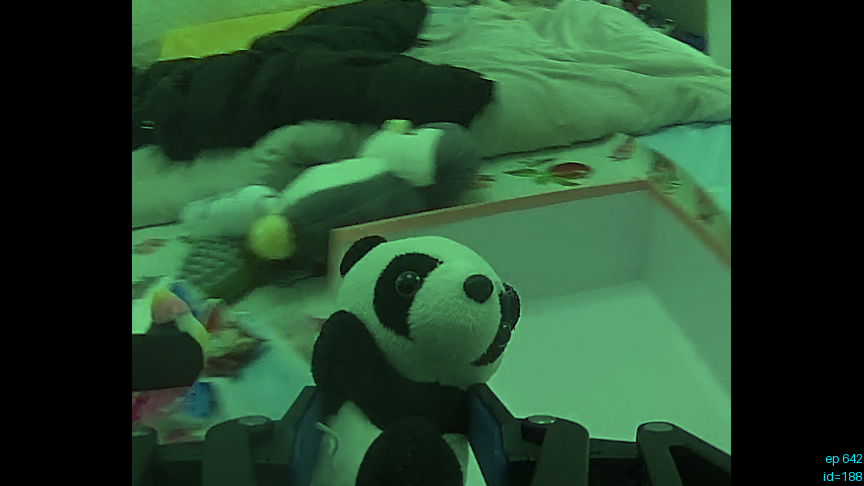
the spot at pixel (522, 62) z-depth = 39.0 inches
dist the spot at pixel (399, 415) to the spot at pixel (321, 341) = 1.3 inches
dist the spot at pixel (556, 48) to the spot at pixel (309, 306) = 32.6 inches
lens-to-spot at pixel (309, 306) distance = 22.8 inches
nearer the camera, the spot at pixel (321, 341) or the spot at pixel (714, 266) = the spot at pixel (321, 341)
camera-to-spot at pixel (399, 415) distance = 5.2 inches
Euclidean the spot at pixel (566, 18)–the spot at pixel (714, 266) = 41.7 inches
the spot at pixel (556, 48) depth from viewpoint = 43.2 inches
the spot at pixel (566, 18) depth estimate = 49.6 inches
